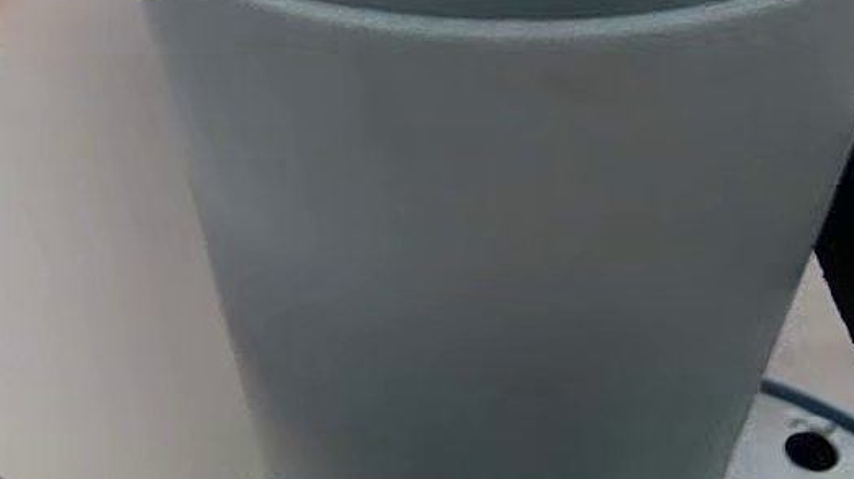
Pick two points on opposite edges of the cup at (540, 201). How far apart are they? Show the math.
Real span ~ 6.1 cm
Edge pixels: (157, 52), (792, 300)
Span in pixels = sqrt((792 - 157)**2 + (300 - 52)**2) = 682 px
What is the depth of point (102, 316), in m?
0.19
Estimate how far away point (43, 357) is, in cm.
19.6
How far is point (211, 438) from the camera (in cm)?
19.5
